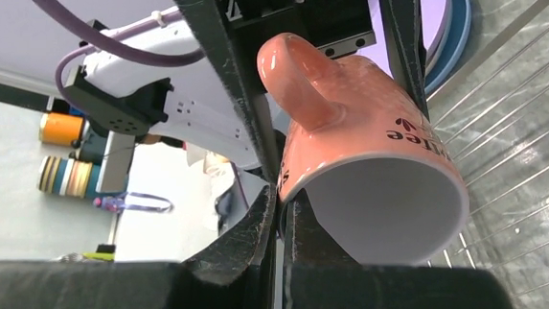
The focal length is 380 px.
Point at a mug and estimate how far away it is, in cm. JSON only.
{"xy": [381, 180], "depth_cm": 16.6}
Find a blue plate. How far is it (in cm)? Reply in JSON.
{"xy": [456, 39], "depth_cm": 47.6}
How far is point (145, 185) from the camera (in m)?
2.70
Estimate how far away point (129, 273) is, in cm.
3.3
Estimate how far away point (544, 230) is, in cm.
36.2
